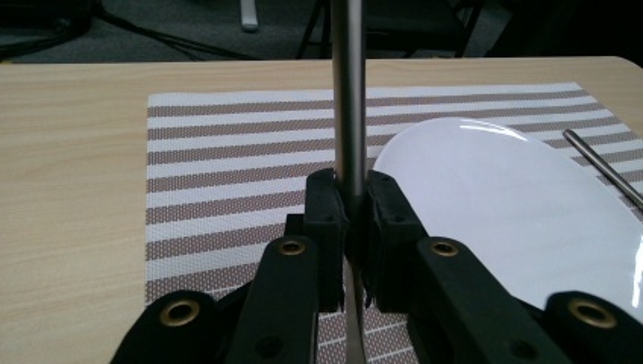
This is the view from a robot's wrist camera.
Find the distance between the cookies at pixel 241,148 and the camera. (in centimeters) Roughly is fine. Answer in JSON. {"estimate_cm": null}
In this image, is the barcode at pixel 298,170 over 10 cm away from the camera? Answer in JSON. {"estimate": null}
